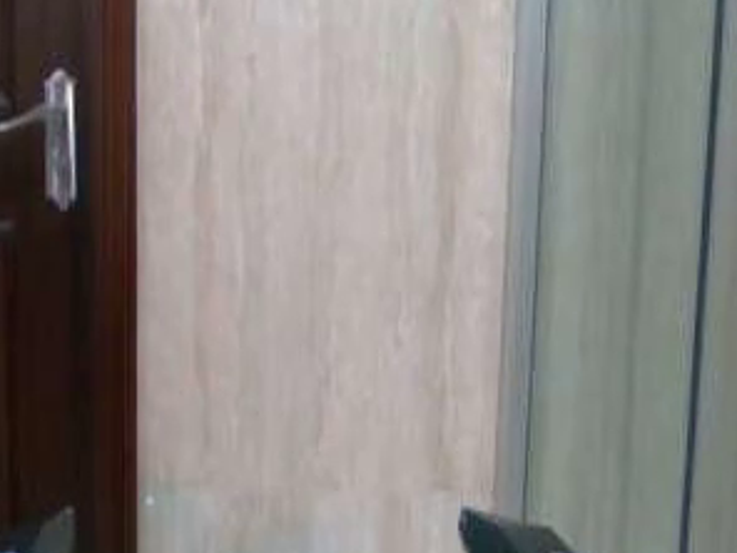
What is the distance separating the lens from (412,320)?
1.08 m

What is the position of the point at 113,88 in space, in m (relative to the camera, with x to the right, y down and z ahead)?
(-0.317, -0.176, 0.964)

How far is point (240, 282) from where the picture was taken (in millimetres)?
1033

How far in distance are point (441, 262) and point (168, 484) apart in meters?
0.42

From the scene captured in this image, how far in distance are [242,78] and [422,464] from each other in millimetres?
446

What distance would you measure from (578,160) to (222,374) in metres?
0.47

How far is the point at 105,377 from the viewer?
3.251 ft

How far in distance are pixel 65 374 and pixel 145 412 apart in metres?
0.15

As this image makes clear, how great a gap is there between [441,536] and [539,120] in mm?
424

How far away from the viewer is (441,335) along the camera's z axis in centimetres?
109.1

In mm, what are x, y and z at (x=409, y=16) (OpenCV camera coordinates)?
(48, -251, 1054)

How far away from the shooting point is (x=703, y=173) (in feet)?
2.47

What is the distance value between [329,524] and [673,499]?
1.470ft

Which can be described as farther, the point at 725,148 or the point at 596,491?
the point at 596,491

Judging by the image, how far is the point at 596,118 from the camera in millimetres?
935

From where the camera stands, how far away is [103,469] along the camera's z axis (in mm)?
998

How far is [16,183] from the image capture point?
1051mm

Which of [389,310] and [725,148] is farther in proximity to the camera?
[389,310]

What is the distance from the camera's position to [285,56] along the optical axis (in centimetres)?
102.5

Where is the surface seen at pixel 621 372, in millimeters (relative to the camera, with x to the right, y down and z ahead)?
(247, 71, 868)

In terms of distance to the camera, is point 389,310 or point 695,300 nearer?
point 695,300
